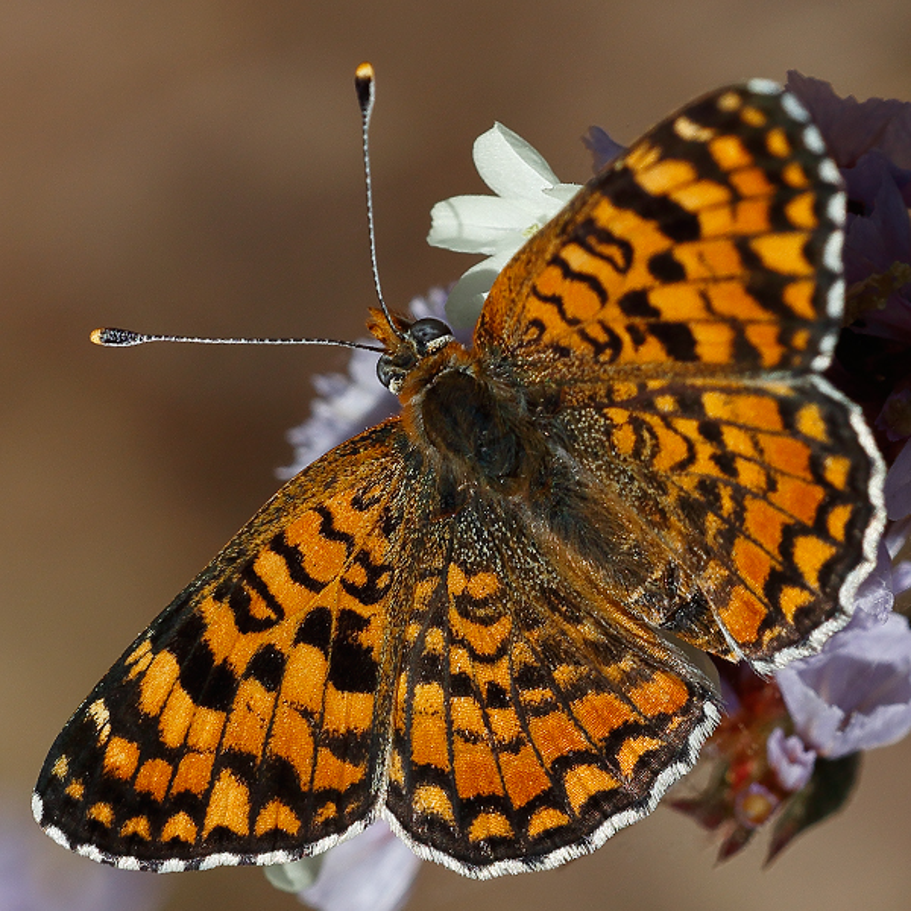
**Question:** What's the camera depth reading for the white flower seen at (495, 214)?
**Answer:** 72 mm

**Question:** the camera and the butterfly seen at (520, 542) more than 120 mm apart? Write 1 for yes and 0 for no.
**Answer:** 0

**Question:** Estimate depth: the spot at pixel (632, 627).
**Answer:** 64 mm

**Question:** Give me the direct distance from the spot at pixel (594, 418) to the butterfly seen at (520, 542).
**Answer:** 5 mm

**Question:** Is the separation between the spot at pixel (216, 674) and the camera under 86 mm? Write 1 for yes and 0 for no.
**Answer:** 1

